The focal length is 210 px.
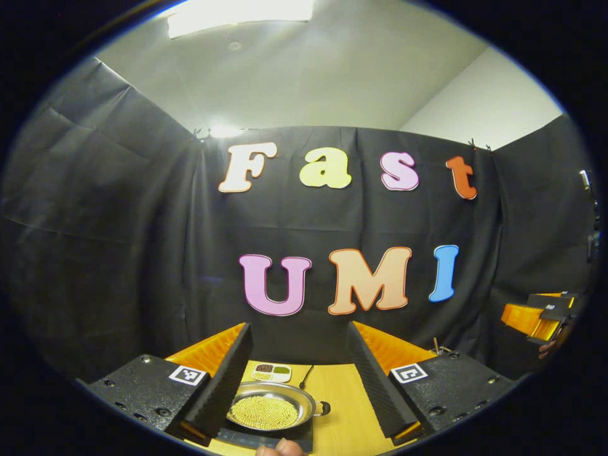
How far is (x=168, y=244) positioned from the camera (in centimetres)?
77.3

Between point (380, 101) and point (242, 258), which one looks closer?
point (242, 258)

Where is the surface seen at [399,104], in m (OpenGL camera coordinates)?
(1.139, 1.658, -1.777)

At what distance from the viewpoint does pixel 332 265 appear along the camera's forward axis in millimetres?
789

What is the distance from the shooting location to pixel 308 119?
233.7 cm

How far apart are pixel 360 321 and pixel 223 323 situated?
62.1 cm

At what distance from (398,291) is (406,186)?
53.0cm

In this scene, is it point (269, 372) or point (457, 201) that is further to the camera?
point (457, 201)

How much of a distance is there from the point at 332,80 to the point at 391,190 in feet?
5.785

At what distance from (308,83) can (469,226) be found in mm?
2139

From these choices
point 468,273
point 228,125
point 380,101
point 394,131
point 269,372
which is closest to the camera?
point 269,372

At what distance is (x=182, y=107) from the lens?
1.887m

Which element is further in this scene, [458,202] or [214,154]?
[214,154]

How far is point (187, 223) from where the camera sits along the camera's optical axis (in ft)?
2.961

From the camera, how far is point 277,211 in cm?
87.0

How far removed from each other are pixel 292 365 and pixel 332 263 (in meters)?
0.585

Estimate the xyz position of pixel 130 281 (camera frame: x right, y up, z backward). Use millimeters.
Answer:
(-653, -227, -529)

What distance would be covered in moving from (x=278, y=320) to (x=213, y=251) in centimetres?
45.7

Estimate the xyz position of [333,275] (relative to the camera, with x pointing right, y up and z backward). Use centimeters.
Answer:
(11.9, -21.4, -78.4)

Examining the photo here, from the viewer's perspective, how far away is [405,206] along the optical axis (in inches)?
31.78

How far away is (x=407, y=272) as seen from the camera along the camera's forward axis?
2.481ft

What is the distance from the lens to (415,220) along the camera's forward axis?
78.8cm

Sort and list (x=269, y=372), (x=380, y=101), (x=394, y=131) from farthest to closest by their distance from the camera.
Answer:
(x=380, y=101) > (x=394, y=131) > (x=269, y=372)
